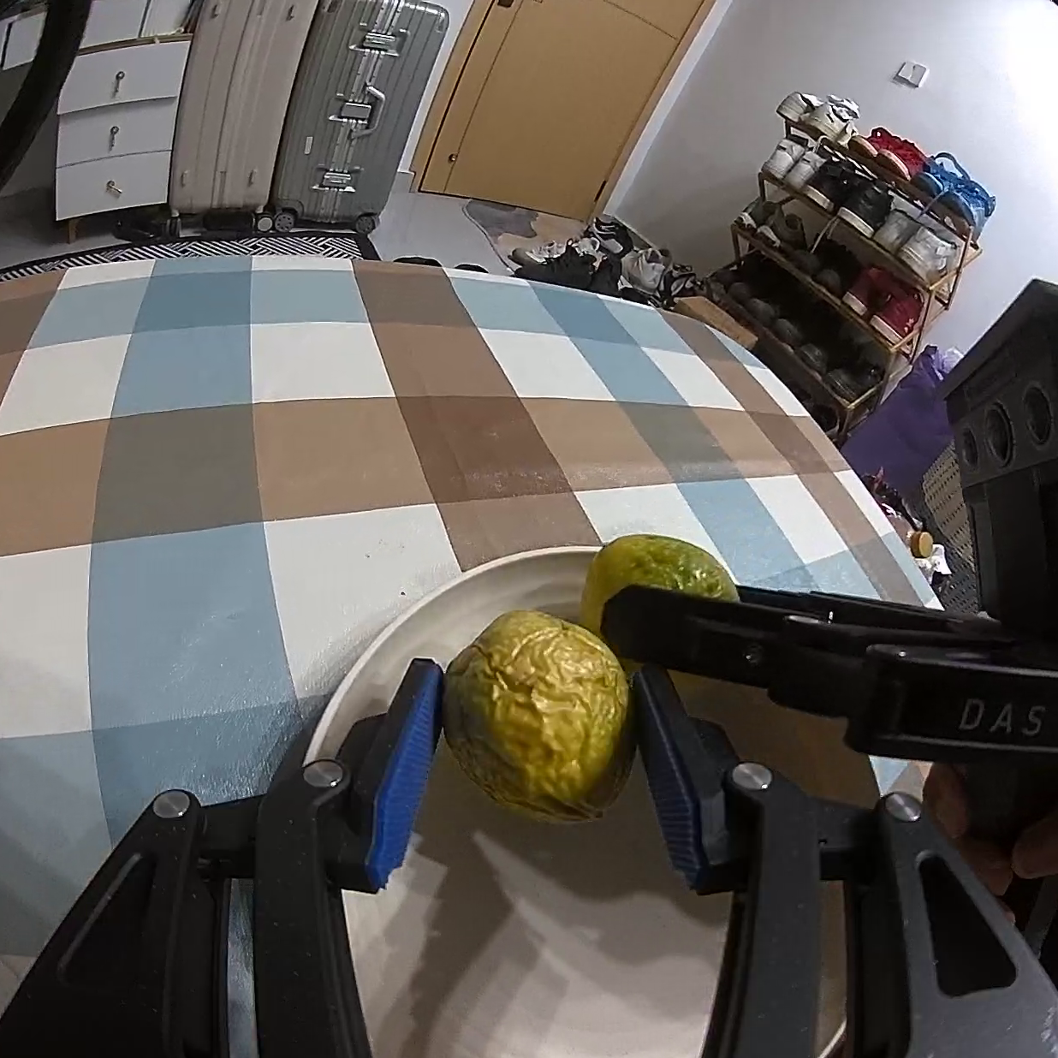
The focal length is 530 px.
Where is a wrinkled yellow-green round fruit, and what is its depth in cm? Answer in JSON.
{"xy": [534, 701], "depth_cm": 10.2}
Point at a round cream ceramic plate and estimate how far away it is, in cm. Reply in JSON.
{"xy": [534, 964], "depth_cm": 12.1}
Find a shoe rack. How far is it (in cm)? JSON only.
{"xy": [938, 295], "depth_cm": 123.3}
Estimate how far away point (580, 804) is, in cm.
10.0
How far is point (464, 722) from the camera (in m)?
0.107
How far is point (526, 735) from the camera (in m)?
0.099
